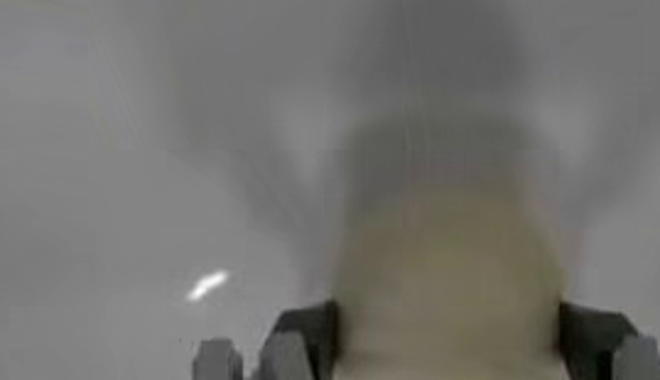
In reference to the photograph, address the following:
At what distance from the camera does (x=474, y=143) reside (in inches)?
10.02

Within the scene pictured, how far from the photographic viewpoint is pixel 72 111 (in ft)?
0.813

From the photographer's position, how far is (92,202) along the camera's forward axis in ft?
0.825

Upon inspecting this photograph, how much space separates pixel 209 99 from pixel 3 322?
89mm

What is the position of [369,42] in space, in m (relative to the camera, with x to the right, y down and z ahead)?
(0.013, -0.046, 0.248)

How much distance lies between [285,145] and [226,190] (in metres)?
0.023

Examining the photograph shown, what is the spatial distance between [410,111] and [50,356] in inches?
5.20

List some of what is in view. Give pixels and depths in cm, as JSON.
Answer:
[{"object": "plate", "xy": [62, 47], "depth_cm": 24.5}]

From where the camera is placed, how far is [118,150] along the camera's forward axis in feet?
0.820

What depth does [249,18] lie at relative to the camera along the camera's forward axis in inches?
9.71

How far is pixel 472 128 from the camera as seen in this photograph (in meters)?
0.253

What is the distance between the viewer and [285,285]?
0.254 metres

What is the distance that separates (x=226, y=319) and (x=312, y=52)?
8.6 centimetres

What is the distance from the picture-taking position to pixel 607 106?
25.2cm

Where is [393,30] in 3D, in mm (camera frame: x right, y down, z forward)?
(20, -50, 248)
